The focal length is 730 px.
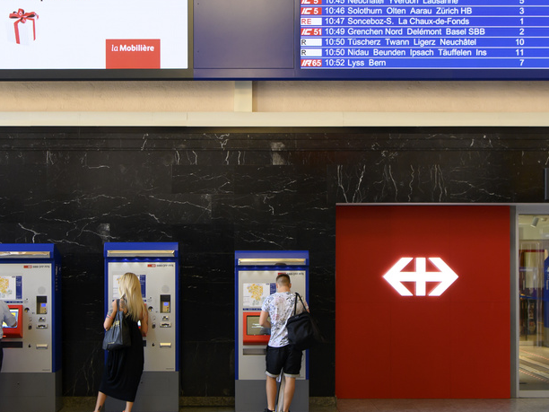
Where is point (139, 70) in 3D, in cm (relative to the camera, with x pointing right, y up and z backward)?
(-156, 156, -835)

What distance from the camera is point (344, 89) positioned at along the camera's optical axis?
8.74 meters

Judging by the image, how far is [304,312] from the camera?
775 cm

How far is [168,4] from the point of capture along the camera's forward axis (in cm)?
842

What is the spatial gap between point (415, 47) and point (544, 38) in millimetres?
1526

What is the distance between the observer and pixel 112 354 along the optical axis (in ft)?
24.9

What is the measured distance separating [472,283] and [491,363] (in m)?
1.01

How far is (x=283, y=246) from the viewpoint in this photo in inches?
340

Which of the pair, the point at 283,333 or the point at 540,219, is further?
the point at 540,219

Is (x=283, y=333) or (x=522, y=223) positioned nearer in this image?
(x=283, y=333)

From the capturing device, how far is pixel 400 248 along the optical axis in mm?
9097

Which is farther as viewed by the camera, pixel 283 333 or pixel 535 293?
pixel 535 293

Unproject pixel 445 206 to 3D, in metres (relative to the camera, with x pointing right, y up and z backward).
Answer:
(2.11, 0.00, -9.15)

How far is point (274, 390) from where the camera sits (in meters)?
7.89

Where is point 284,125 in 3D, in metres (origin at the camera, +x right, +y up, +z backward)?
(0.12, 0.95, -8.62)

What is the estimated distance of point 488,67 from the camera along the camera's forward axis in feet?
28.0

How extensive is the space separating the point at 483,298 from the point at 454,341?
2.12ft

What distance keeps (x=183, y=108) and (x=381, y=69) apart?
2.36m

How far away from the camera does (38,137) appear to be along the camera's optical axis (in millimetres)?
8473

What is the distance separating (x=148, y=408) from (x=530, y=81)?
5.81 meters

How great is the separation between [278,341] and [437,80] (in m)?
3.56
